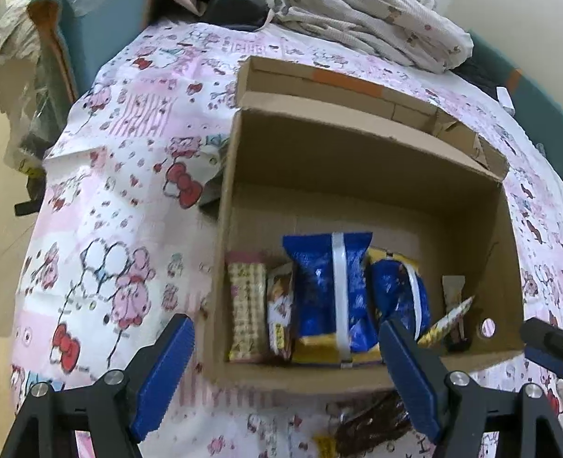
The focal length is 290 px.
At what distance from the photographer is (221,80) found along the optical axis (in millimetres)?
439

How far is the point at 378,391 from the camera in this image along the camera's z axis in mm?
223

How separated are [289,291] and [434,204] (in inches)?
7.93

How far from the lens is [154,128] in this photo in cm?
36.0

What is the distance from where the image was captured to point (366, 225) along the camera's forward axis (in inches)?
11.75

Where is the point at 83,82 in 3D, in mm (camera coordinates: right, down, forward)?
(-317, -239, 333)

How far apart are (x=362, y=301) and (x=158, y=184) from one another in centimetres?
24.4

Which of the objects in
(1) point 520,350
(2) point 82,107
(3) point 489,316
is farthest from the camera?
(2) point 82,107

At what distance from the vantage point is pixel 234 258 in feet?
0.83

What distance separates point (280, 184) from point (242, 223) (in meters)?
0.06

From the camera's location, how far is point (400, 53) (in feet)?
2.56

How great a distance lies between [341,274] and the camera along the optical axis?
0.707ft

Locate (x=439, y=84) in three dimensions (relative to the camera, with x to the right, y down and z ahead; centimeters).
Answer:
(54.2, -51.0, 79.0)

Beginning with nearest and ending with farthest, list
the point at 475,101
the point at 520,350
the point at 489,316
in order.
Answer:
the point at 520,350
the point at 489,316
the point at 475,101

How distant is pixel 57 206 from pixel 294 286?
0.979ft

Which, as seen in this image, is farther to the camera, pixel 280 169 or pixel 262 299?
pixel 280 169

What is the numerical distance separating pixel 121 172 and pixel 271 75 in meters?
0.22

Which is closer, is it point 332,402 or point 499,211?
point 332,402

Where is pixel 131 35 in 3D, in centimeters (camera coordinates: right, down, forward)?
(-35.8, -46.9, 50.0)

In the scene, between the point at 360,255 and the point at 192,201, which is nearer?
the point at 360,255

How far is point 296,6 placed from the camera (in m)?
0.77

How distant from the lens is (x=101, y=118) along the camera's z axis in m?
0.35

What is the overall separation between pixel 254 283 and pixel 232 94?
33.0cm
